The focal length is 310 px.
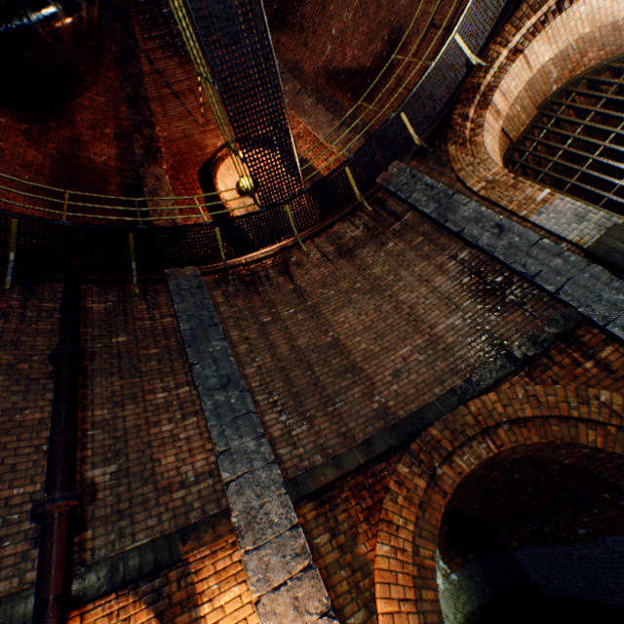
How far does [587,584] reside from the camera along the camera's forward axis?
7.71m

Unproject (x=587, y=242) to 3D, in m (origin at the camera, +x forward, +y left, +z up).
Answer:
(4.77, -4.21, 1.07)

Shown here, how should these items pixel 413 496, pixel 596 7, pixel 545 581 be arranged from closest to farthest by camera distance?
pixel 413 496 < pixel 596 7 < pixel 545 581

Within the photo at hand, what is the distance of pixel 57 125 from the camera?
7.82 metres

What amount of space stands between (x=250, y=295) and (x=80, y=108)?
713cm

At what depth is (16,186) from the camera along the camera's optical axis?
6.68 meters

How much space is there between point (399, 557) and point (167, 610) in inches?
93.1

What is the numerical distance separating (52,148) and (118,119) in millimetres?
1983

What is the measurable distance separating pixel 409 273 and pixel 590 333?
9.41 feet

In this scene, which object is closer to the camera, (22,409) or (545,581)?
(22,409)

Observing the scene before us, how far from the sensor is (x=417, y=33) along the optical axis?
25.7 ft

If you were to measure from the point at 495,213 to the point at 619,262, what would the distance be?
1963 millimetres

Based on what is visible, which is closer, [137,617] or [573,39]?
[137,617]

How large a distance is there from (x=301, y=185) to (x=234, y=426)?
5.12m

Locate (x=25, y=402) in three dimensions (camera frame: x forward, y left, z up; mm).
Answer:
(3916, 3592, -1132)

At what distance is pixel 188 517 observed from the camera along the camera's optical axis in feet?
11.7

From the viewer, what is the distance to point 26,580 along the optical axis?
9.15 feet

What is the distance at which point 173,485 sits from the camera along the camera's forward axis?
376cm

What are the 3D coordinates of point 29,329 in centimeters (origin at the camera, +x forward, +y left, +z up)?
(472, 427, -26)

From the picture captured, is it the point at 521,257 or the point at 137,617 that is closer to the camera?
the point at 137,617

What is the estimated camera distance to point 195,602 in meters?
3.04

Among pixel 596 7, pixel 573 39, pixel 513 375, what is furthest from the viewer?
pixel 573 39

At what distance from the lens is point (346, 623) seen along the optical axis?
10.2 ft
